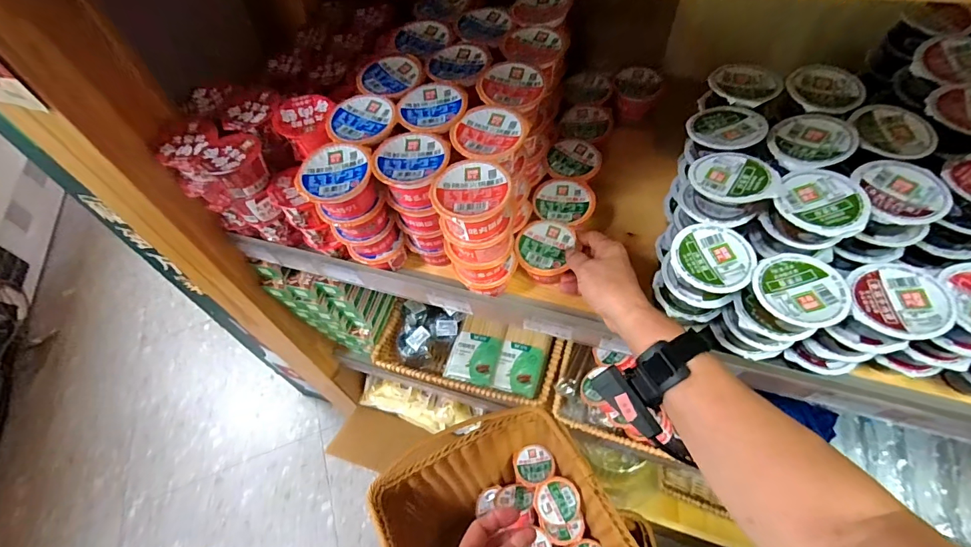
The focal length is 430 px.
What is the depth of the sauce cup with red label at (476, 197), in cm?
40.6
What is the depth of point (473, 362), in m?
0.795
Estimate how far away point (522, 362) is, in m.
0.781
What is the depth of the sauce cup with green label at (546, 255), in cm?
51.5
